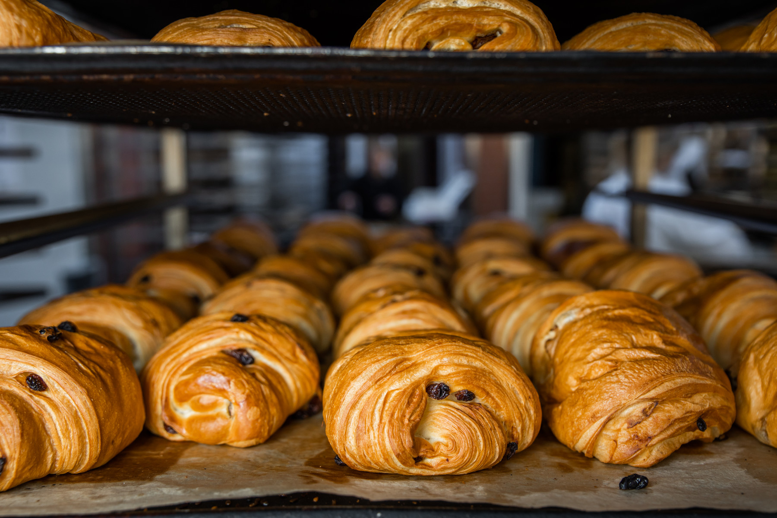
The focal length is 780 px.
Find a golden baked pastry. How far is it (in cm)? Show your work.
Position in the image: (429, 405)
Edges: (325, 407), (538, 405)
Size in the image = sqrt((538 - 325)**2 + (407 - 405)**2) = 213 px
Actual size ~ 8.5 cm
Distance from the camera = focal length * actual size / size in the image = 780 * 8.5 / 213 = 31.1 cm
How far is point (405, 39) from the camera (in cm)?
31.3
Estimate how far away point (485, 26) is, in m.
0.313
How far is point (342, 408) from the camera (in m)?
0.312
